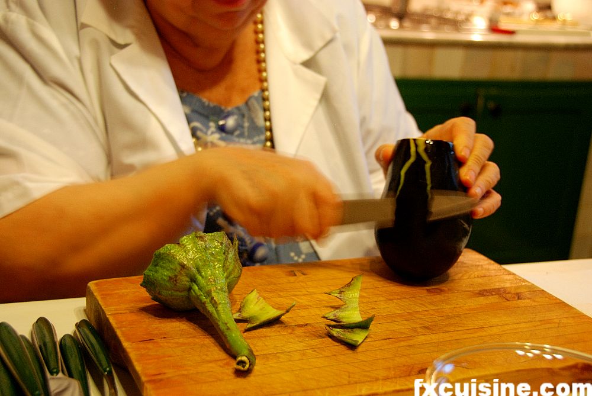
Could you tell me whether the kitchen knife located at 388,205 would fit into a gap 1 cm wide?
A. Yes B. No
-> B
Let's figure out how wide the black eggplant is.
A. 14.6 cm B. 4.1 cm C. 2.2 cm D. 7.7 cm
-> D
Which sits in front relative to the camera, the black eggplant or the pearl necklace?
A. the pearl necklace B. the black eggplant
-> B
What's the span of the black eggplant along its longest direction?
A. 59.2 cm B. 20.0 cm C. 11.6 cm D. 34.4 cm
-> C
